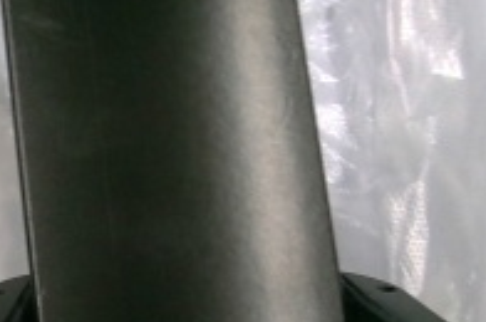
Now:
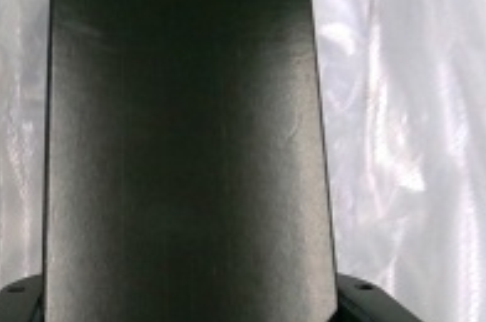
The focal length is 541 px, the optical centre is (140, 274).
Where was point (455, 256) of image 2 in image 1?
out of view
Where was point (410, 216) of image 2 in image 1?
[446, 113]
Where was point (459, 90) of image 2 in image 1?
out of view
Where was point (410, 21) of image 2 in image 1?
out of view
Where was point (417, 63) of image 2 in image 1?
out of view
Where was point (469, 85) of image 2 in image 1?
out of view
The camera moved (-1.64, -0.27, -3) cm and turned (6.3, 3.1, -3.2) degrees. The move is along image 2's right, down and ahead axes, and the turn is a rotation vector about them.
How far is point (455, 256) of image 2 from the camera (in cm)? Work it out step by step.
Same point in image 1: out of view, so can't triangulate
Depth by eye ~ 17.4 cm
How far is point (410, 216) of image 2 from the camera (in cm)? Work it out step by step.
Same point in image 1: (446, 113)
Lens distortion: small
With the camera's turn undone = (446, 113) rotated by (-6.3, -3.1, 3.2) degrees = (408, 195)
Shift in y = 195 - 216 = -21 px
Pixels from centre = 195 - 274 = -79 px
Depth = (focal length * move down - pixels from centre * move ahead) / shift = (541 * (-0.27) - (-79) * (-3)) / (-21) = (-146.07 - 237) / (-21) = -383.07 / (-21) = 18.2 cm
